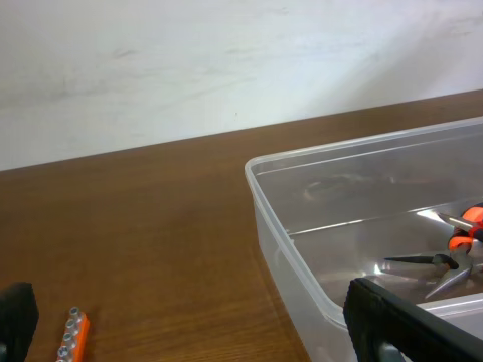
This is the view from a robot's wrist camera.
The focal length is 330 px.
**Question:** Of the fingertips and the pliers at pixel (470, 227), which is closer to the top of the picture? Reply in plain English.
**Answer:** The pliers at pixel (470, 227) is closer to the top edge than the fingertips.

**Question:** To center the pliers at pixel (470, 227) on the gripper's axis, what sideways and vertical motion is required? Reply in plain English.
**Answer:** The in-plane displacement from the gripper axis to the pliers at pixel (470, 227) amounts to 257 millimetres to the right and 98 millimetres down.

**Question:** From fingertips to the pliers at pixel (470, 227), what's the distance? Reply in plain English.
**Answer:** Straight-line range from the fingertips to the pliers at pixel (470, 227): 328 millimetres.

